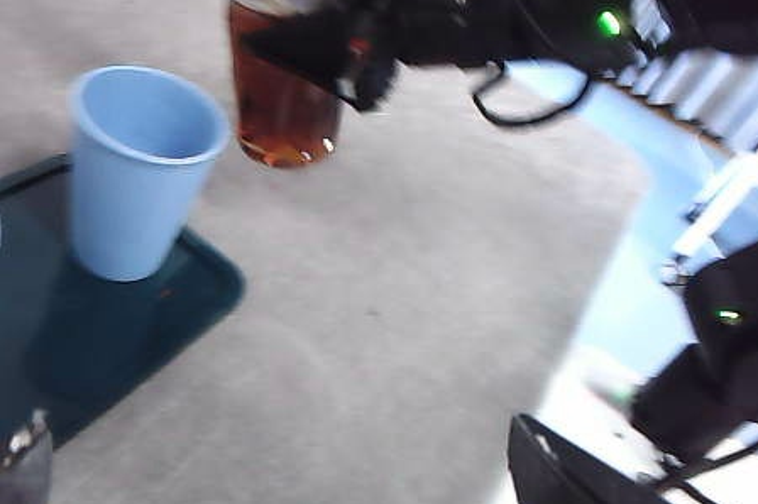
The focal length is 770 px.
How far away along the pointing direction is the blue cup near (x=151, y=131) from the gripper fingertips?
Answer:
37.1cm.
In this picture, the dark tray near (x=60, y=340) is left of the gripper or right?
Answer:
Left.
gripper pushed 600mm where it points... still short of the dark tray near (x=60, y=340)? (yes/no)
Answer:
No.
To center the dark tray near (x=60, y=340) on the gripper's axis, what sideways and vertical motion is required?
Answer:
Left by 12.6cm and down by 12.5cm.
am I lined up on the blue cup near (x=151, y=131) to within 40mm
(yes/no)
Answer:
No.
